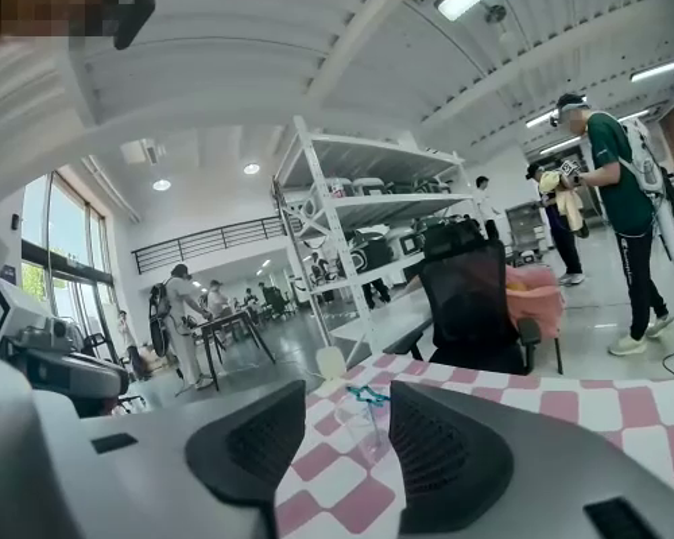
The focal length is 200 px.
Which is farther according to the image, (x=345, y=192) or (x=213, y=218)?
(x=213, y=218)

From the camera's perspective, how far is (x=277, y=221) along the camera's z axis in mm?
7494

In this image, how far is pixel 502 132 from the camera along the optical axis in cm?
320.1

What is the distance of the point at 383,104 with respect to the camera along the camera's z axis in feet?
7.230

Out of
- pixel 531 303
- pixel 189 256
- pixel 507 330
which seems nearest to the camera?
pixel 507 330

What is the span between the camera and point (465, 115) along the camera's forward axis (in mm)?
2603

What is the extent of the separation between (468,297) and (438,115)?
10.003ft

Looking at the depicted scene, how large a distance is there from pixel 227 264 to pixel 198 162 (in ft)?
10.956

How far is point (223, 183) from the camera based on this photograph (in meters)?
6.379

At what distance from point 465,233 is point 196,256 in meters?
7.450

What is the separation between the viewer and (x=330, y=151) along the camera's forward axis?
125.0cm

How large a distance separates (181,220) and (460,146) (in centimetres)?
818.8

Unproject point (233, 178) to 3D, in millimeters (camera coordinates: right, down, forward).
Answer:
(-3642, -3245, 6545)

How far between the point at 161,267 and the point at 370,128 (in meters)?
7.072

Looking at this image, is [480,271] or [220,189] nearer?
[480,271]

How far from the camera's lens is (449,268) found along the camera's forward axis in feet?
3.589

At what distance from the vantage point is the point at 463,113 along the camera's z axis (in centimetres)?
255.1

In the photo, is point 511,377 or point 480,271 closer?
point 511,377

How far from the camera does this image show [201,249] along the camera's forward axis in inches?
244.65

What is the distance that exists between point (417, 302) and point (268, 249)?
649.8 cm

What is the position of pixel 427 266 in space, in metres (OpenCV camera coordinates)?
(0.560, -0.025, 1.189)

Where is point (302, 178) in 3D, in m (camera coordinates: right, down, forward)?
(-0.273, -0.721, 1.543)

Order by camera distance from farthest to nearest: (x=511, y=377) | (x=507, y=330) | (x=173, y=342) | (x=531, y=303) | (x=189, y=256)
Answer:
(x=189, y=256), (x=173, y=342), (x=531, y=303), (x=507, y=330), (x=511, y=377)
